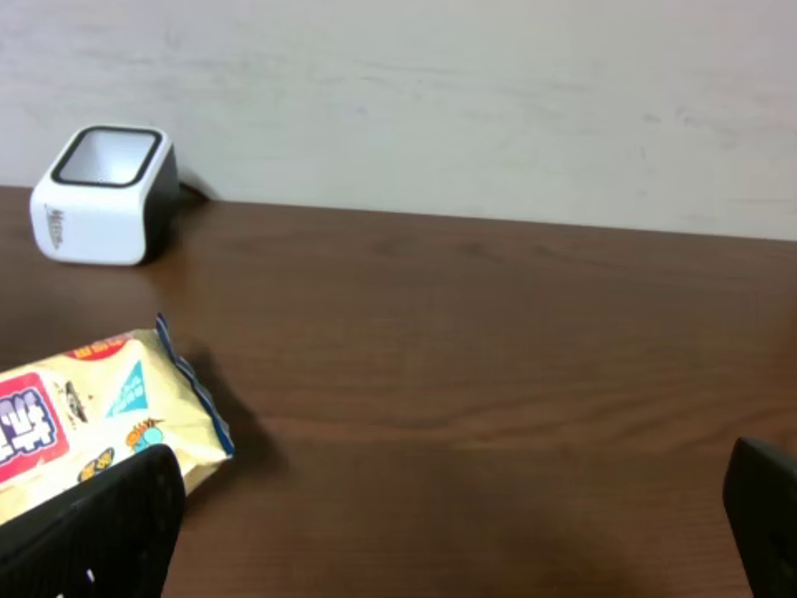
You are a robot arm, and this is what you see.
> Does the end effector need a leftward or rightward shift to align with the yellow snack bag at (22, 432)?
left
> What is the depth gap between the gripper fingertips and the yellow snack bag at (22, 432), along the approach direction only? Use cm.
11.0
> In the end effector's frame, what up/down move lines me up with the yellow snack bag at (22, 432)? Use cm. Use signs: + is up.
-7.7
